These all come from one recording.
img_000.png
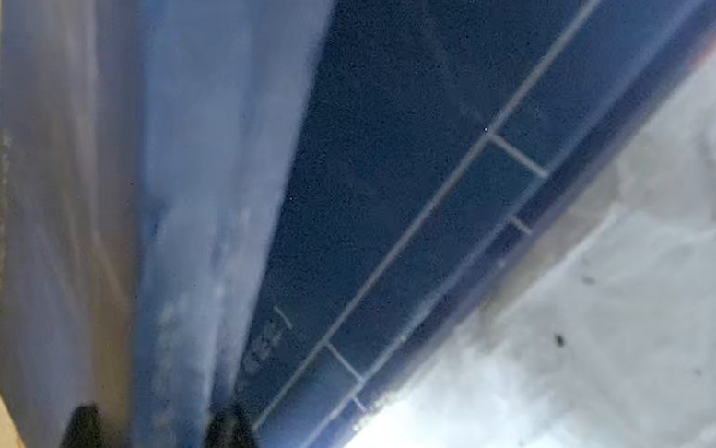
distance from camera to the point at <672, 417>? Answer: Around 13.3 cm.
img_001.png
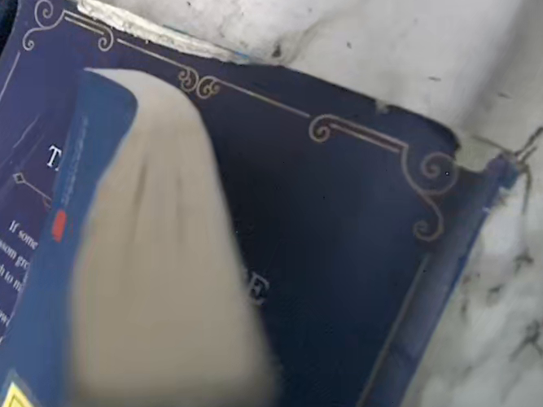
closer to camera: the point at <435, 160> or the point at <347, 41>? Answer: The point at <435, 160>.
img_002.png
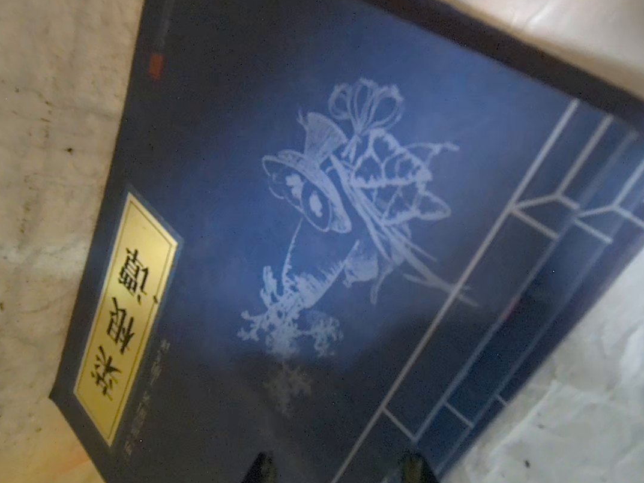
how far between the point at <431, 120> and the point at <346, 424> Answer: Around 8.2 cm.
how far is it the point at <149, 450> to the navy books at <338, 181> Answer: Around 13.2 cm.
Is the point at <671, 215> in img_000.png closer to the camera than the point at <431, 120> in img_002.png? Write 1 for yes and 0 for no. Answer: 0
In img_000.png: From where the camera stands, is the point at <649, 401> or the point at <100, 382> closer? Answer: The point at <100, 382>.
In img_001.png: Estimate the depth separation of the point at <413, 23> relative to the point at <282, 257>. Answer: Around 2.1 cm.
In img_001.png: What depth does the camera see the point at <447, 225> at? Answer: Around 11.8 cm.
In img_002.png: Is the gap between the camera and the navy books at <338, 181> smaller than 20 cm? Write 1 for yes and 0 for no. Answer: 1
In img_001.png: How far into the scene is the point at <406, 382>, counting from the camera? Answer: Around 12.0 cm.
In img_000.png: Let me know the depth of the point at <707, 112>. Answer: Around 12.4 cm.
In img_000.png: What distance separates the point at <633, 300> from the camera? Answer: Around 13.4 cm.
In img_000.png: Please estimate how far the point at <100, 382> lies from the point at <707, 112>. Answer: Around 10.6 cm.
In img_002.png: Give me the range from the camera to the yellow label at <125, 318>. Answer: Around 16.2 cm.
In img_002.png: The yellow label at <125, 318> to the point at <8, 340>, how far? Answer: Around 5.1 cm.
